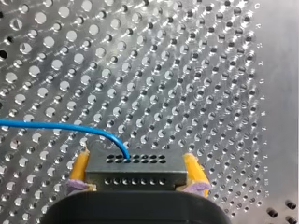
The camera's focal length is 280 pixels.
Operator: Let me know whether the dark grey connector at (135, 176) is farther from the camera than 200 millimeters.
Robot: No.
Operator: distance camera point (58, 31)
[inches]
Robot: The camera is 9.4 inches from point (58, 31).
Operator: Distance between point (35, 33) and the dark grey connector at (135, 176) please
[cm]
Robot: My estimate is 17.6 centimeters.
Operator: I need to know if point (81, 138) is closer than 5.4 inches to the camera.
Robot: No.
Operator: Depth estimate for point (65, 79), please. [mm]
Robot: That's 252 millimeters.
